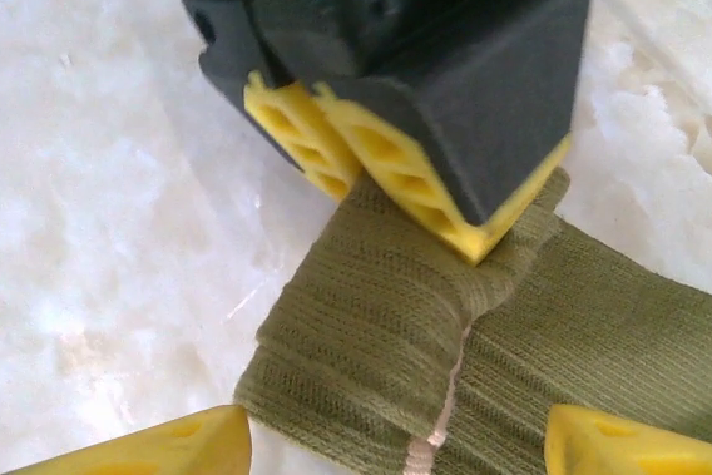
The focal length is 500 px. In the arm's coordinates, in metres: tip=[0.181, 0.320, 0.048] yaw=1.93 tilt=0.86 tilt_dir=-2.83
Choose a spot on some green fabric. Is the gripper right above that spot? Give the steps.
Green fabric: at (558, 320)
Where the gripper would land: (397, 431)
Error right in the picture ≈ 0.047 m
Error up in the picture ≈ 0.031 m
Picture right, in the arm's axes = (cos(yaw), sin(yaw)) = (cos(1.93), sin(1.93)) = (-0.352, 0.936)
Picture up, in the arm's axes = (-sin(yaw), cos(yaw)) = (-0.936, -0.352)
Move = error right × picture right + error up × picture up = 0.047 × (-0.352, 0.936) + 0.031 × (-0.936, -0.352) = (-0.046, 0.033) m
New position = tip + move = (0.181, 0.320) + (-0.046, 0.033) = (0.135, 0.353) m
Distance to move = √((-0.046)² + 0.033²) = 0.057 m
Lined up (within 0.02 m)? 0.057 ≥ 0.02, so no
